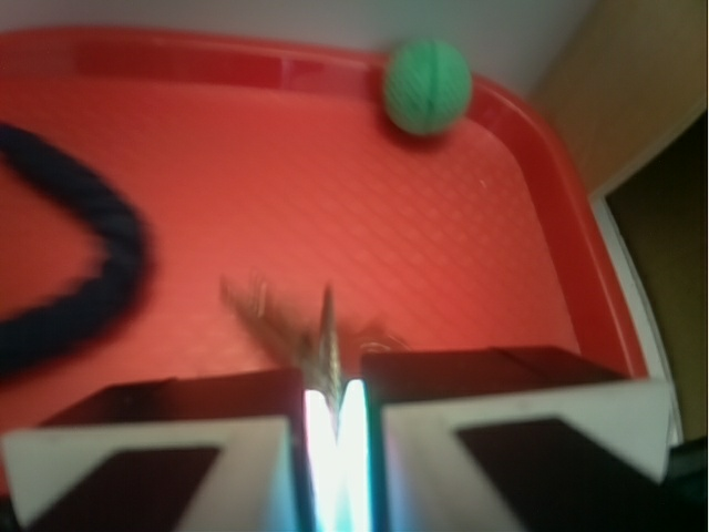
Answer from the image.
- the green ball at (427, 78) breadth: 4.0 cm
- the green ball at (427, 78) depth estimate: 15.7 cm
